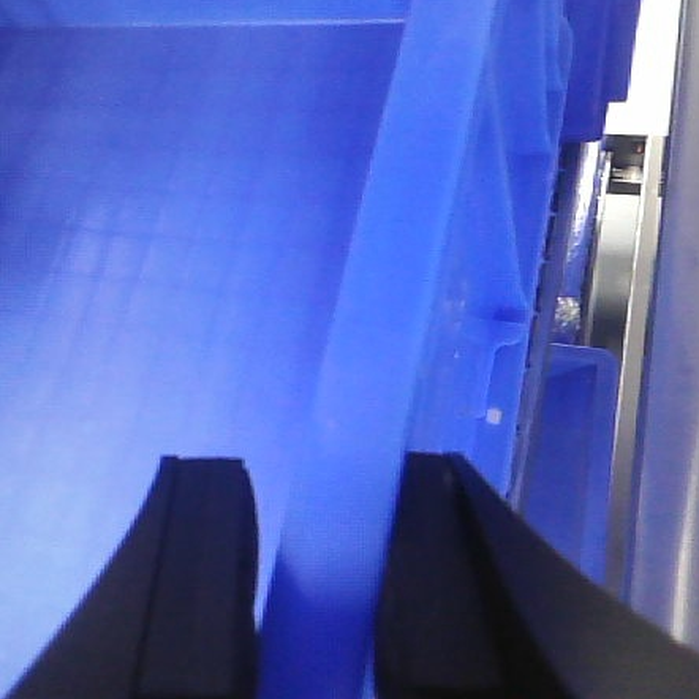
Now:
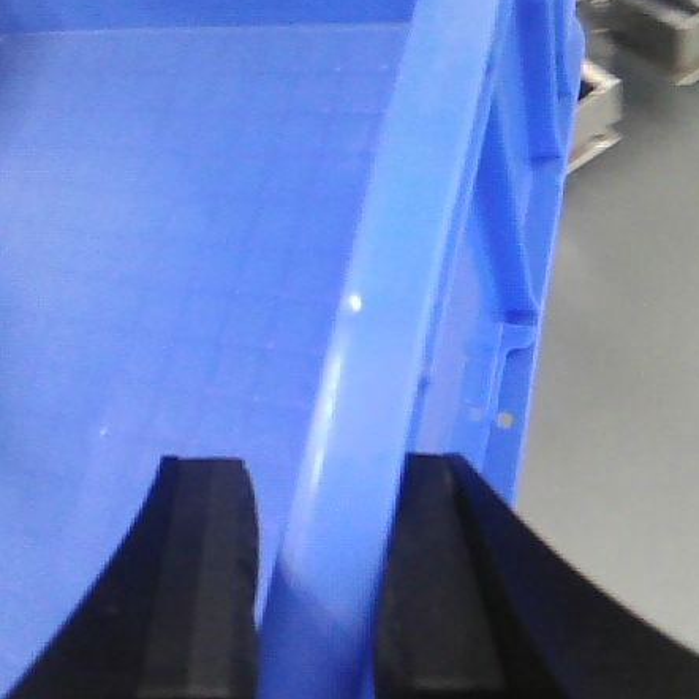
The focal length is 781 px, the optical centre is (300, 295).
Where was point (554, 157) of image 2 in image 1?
[544, 156]
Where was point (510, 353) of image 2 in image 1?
[498, 350]
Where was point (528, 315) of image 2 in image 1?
[517, 312]
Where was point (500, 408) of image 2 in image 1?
[489, 405]
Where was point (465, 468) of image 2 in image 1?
on the gripper
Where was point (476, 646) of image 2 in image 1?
on the gripper
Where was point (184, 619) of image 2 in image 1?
on the gripper
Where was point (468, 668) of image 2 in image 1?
on the gripper
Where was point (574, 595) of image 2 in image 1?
on the gripper
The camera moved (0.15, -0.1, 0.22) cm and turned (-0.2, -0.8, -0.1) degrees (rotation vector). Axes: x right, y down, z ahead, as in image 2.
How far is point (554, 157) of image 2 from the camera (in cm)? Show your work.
Same point in image 1: (544, 156)
Lens distortion: small
Without the rotation = (544, 156) rotated by (0.2, 0.8, 0.1) degrees = (556, 153)
Shift in y = 153 − 157 = -4 px, too small to triangulate
Estimated depth ≈ 30.4 cm
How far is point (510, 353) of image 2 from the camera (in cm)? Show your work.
Same point in image 1: (498, 350)
Lens distortion: small
Without the rotation = (498, 350) rotated by (0.2, 0.8, 0.1) degrees = (510, 348)
Shift in y = 348 − 353 = -5 px, too small to triangulate
Estimated depth ≈ 30.3 cm
